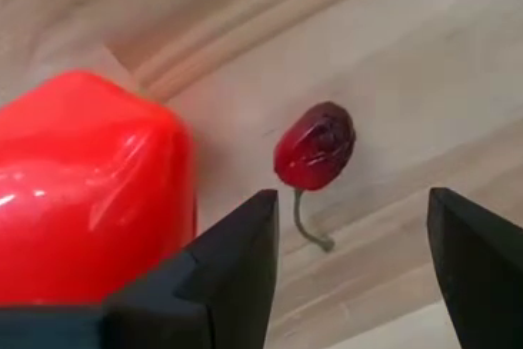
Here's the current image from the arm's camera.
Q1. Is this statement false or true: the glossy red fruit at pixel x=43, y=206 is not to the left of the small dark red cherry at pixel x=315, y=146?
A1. false

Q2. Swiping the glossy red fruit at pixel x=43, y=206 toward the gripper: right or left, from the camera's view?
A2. right

